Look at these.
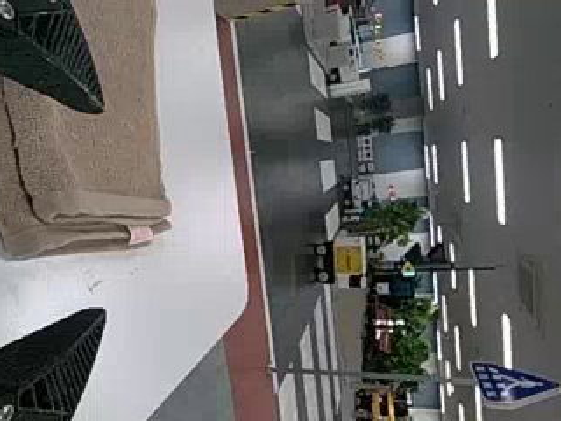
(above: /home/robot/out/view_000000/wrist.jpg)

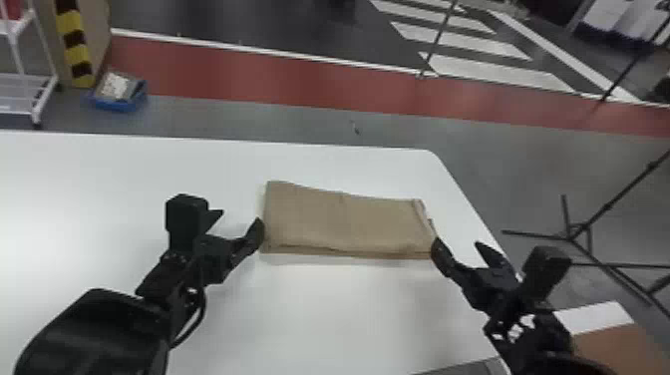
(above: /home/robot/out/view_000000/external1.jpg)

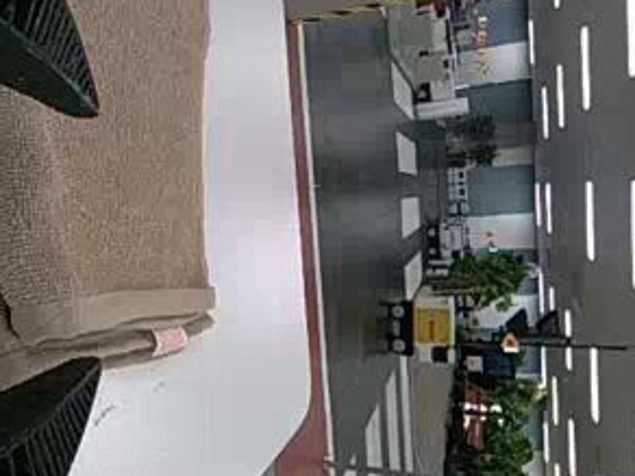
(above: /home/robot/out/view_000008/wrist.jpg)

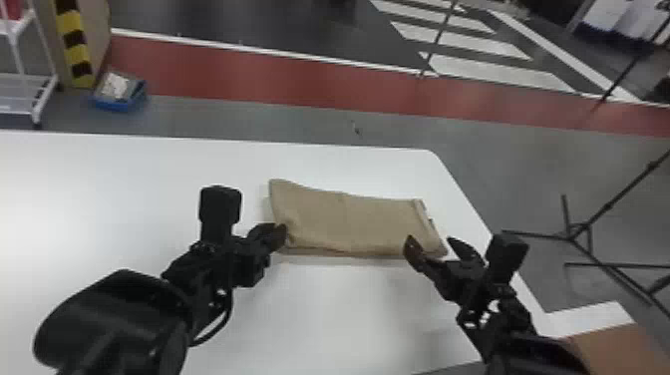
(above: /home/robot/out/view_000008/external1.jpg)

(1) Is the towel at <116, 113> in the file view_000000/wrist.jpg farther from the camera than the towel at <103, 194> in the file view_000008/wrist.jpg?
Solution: Yes.
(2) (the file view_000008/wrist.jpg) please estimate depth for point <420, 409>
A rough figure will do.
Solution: 23 feet.
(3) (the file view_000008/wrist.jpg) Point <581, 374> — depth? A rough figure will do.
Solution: 28 feet.
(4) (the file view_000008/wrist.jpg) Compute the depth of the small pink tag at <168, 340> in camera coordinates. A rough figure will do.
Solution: 1 foot.
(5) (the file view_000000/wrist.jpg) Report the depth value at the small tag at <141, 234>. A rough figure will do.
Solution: 1 foot.
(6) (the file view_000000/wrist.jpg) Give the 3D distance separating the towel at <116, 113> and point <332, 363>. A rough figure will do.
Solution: 20 feet.
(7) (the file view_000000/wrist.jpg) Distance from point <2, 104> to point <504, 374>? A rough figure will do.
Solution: 11 feet.
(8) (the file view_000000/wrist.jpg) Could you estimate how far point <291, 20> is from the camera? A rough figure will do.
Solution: 18 feet.
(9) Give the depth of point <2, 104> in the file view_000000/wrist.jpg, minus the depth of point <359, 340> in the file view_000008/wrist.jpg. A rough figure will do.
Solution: -13 feet.
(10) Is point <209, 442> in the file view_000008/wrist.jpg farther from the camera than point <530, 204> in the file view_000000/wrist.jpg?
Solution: No.
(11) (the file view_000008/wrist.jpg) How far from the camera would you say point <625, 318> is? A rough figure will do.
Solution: 20 feet.
